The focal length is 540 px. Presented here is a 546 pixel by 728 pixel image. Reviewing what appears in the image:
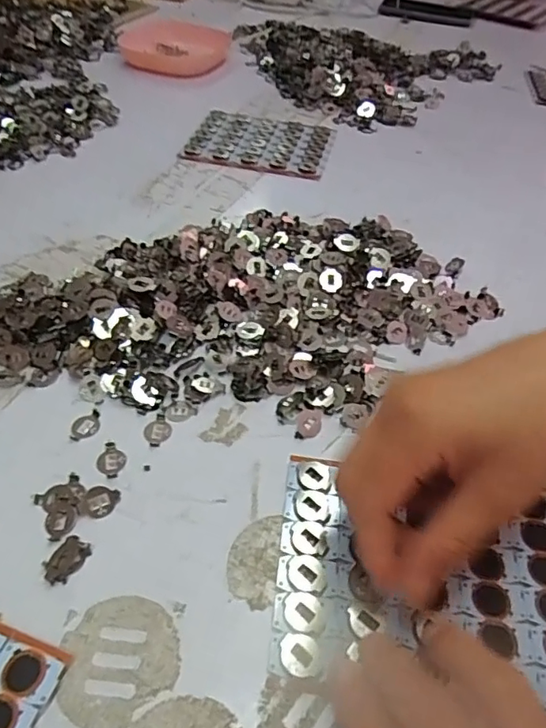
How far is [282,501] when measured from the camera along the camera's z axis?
0.297 meters

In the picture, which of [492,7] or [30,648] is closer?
[30,648]

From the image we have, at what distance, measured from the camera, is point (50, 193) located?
0.505m

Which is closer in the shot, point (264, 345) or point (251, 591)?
point (251, 591)

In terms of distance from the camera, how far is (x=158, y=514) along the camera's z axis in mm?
291

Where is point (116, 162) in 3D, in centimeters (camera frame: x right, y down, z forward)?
(-16.1, -20.8, 56.2)

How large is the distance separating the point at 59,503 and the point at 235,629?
0.115 meters

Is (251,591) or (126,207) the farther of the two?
(126,207)

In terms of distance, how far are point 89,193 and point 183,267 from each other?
16.2 cm

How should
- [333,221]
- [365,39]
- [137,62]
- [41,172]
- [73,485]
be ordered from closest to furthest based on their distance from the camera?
[73,485], [333,221], [41,172], [137,62], [365,39]

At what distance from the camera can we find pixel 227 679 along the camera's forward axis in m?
0.240

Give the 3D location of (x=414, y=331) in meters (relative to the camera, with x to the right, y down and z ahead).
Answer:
(0.102, -0.023, 0.392)

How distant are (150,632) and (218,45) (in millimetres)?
789

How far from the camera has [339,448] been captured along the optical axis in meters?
0.324

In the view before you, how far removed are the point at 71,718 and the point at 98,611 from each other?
0.043 m

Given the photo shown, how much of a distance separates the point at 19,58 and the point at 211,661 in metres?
0.755

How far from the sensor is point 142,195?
1.663ft

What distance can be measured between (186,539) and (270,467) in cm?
6.1

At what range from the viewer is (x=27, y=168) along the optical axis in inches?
21.08

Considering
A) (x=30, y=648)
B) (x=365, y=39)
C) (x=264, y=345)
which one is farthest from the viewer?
(x=365, y=39)

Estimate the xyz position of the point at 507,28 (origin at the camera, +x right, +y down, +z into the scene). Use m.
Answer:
(0.418, -0.599, 0.969)

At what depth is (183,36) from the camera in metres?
0.784

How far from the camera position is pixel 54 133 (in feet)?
1.871
